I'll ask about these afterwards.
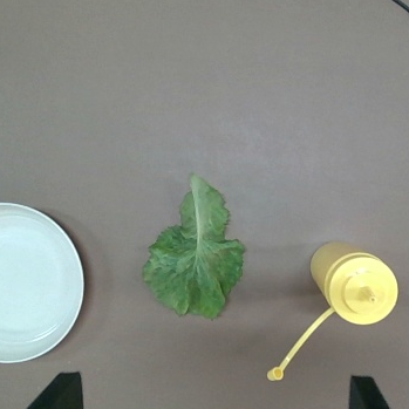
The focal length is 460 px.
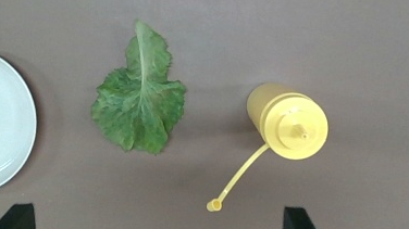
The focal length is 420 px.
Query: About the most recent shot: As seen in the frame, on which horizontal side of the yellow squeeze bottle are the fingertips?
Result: left
